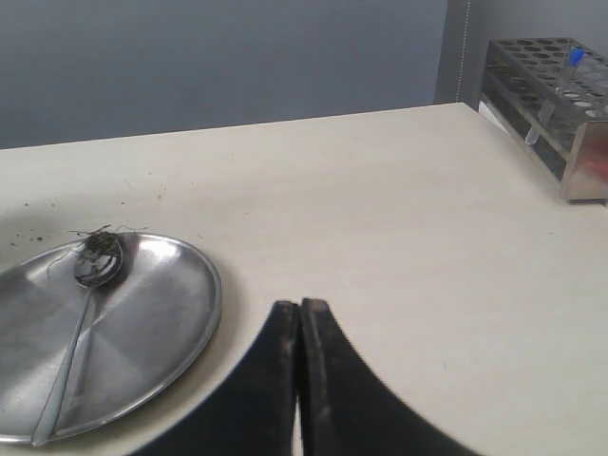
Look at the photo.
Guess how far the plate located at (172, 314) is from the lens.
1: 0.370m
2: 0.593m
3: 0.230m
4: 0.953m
1
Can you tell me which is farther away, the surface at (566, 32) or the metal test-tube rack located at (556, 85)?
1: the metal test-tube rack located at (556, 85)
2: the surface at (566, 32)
2
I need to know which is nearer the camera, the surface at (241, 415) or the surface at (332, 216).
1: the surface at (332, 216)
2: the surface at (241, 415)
2
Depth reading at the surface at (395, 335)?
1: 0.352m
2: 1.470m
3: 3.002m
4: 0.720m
1
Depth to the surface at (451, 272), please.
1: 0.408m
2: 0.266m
1
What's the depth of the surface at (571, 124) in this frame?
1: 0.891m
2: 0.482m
2
